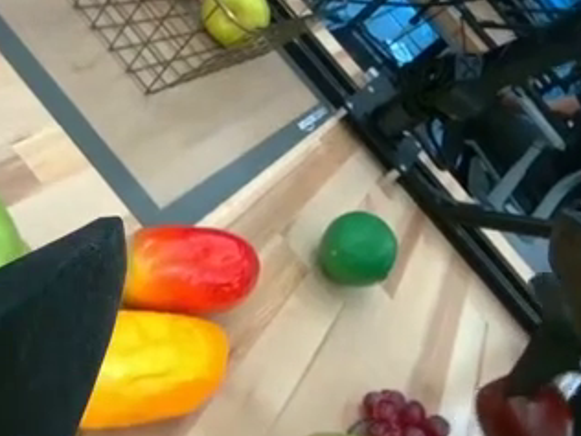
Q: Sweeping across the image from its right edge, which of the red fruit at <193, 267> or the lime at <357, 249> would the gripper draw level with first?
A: the lime
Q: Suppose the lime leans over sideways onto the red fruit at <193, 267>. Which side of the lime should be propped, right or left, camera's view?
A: left
